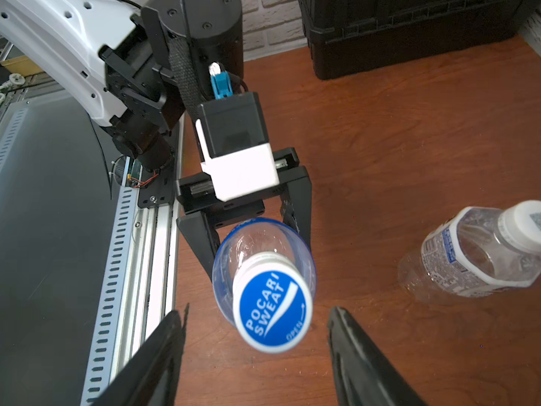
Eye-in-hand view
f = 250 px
To turn away from the small white cap @ (534, 225), should the wrist camera pan left or right? -> left
If this photo were rotated 180 degrees, which side would the white bottle @ (481, 255) be on, left or right? -> left
In which direction, right or left, would the white bottle @ (481, 255) travel across the frame if it were brought toward the middle? -> left
